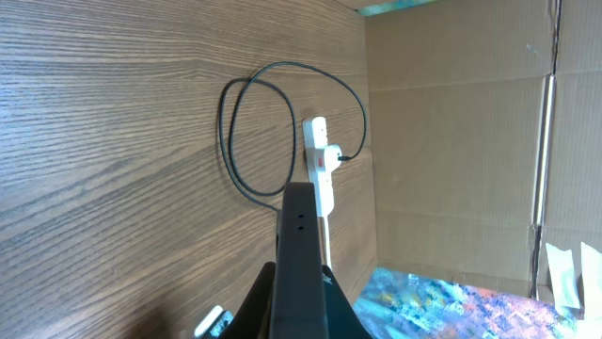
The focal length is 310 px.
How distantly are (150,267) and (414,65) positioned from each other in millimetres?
805

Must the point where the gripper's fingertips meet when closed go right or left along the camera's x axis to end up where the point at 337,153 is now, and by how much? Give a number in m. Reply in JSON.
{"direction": "right", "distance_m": 0.071}

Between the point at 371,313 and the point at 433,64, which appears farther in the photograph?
the point at 371,313

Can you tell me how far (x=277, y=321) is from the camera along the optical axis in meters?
0.062

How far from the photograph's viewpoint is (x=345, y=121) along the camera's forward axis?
0.791 meters

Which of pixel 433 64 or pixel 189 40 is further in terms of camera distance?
pixel 433 64

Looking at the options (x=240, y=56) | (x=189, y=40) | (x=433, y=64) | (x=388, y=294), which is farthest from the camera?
(x=388, y=294)

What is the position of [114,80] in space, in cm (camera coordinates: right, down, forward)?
(-18.5, -8.8, 29.9)

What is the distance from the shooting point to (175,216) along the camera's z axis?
1.190 feet

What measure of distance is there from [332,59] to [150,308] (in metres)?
0.608

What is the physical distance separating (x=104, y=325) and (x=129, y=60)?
0.871 feet

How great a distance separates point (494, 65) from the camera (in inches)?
29.48

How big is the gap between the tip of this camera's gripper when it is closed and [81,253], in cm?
27.6

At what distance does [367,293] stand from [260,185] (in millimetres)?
811

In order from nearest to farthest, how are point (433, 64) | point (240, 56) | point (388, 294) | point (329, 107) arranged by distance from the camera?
point (240, 56)
point (329, 107)
point (433, 64)
point (388, 294)

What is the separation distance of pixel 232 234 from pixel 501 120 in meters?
0.723

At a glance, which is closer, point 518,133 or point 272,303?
point 272,303

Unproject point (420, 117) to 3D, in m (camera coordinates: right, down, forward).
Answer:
(0.340, -0.151, 0.870)

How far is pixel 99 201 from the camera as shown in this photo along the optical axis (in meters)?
0.290

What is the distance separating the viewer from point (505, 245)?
0.833m

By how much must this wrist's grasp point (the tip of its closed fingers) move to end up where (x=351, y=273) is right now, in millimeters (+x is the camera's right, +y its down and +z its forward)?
(140, 256, 762)

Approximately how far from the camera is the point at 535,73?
0.712 meters

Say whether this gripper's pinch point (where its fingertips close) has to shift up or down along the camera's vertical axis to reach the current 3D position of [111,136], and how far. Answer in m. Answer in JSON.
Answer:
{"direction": "up", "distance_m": 0.067}

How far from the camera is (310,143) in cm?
60.3

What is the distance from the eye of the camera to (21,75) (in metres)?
0.239

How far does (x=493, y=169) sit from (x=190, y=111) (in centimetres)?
77.9

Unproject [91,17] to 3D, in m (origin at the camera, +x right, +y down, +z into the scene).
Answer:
(-0.195, -0.141, 0.280)
